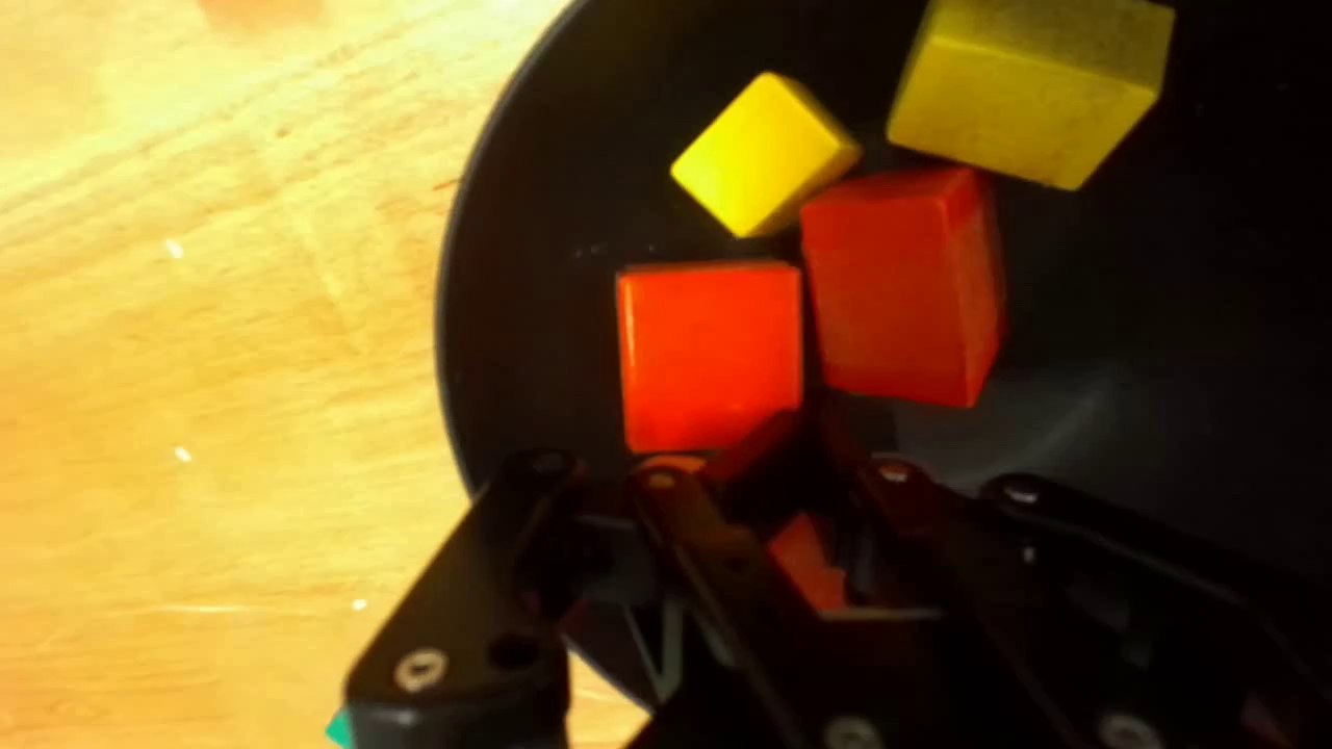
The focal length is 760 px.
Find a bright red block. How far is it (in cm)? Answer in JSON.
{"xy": [714, 360], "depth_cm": 14.7}
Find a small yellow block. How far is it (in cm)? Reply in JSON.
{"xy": [759, 155], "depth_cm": 13.9}
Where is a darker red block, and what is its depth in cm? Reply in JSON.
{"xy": [895, 291], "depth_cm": 14.2}
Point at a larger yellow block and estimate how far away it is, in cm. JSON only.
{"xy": [1026, 98], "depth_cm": 12.4}
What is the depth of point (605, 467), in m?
0.16
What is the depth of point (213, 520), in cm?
26.4
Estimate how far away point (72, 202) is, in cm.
22.2
